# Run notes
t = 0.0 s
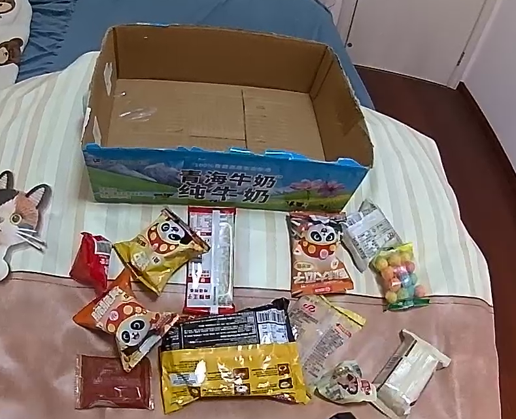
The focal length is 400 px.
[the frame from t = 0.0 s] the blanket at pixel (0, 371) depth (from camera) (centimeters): 35.8
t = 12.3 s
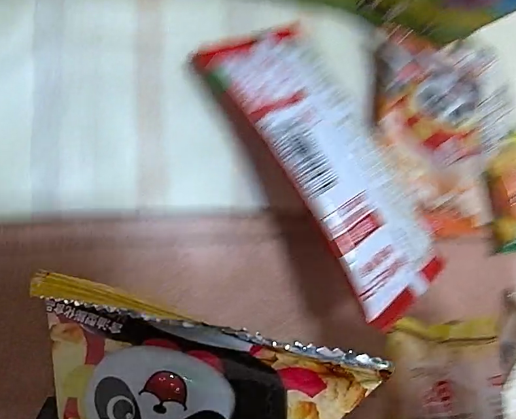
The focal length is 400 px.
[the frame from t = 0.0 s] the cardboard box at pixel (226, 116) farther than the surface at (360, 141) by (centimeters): 9.0
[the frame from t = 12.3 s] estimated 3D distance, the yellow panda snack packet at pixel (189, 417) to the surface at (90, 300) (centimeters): 3.5
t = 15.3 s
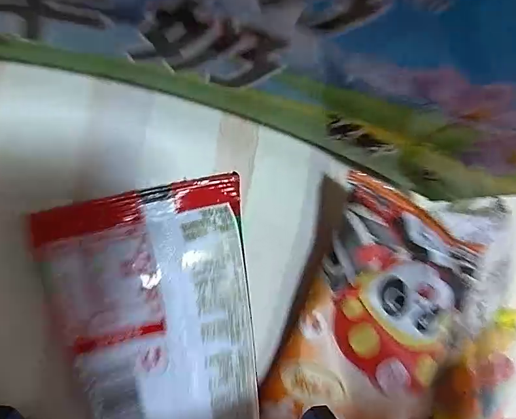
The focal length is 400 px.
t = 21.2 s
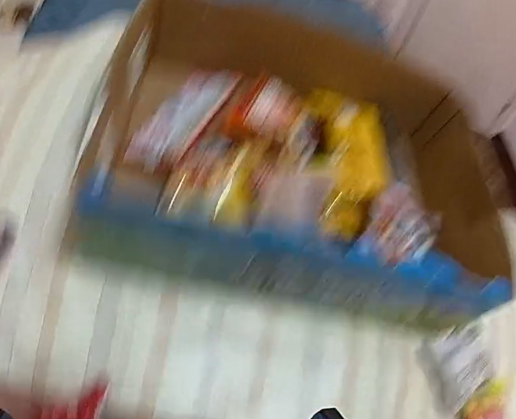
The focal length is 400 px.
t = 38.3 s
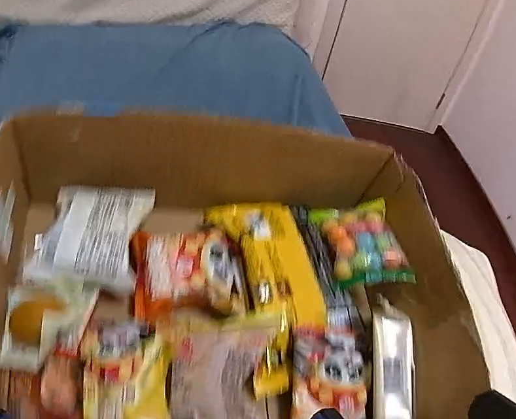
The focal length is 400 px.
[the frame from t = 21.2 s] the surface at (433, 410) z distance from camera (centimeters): 31.7
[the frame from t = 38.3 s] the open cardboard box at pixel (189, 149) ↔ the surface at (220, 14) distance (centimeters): 138.7
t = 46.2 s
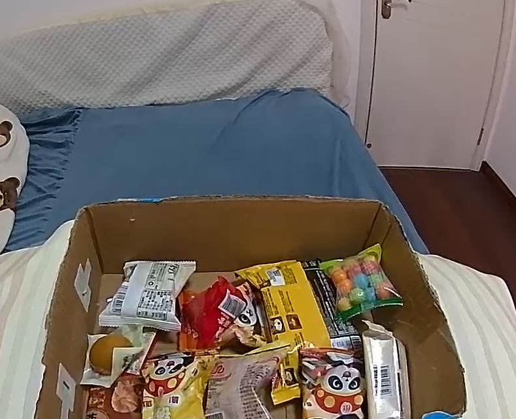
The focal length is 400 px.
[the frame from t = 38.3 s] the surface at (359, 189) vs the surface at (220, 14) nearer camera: surface at (359, 189)
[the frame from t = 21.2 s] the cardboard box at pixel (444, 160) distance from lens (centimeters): 41.0
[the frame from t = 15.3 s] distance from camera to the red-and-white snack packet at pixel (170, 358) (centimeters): 9.7
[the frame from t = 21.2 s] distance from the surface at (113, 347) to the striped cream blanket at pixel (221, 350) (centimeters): 8.0
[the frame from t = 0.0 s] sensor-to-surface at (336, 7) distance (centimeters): 189.8
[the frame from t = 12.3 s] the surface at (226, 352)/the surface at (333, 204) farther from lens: surface at (333, 204)
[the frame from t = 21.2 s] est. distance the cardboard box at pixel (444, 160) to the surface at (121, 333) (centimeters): 36.9
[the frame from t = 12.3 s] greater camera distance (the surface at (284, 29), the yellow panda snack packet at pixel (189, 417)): surface at (284, 29)
